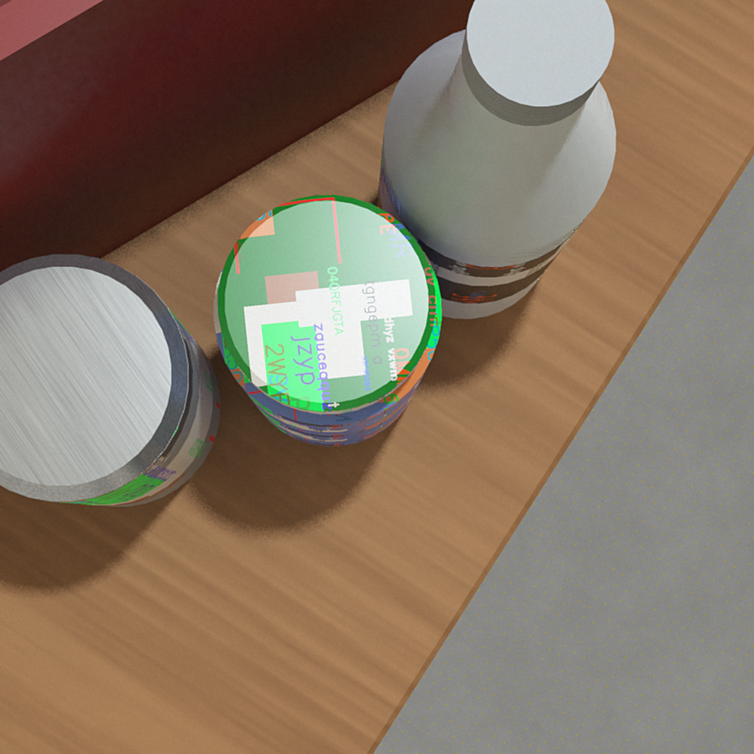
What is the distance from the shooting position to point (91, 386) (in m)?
0.446

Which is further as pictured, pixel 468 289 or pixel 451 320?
pixel 451 320

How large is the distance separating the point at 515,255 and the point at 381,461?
145mm

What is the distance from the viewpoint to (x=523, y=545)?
137.7 cm

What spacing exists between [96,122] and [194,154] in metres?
0.087

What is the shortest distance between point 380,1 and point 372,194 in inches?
4.27

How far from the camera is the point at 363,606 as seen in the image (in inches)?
22.16

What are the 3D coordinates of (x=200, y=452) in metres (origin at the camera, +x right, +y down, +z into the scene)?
(-0.056, 0.024, 0.536)

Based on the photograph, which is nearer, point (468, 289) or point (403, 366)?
point (403, 366)

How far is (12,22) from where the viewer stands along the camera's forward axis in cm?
35.4

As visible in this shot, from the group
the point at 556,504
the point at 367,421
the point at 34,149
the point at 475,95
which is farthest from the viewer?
the point at 556,504

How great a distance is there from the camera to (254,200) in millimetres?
574

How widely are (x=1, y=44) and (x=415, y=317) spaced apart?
0.127 m

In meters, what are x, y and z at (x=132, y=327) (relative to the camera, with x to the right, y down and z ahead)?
(-0.065, -0.013, 0.447)

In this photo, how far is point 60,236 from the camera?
1.688 ft

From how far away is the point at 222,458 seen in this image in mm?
566

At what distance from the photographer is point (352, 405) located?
1.398ft
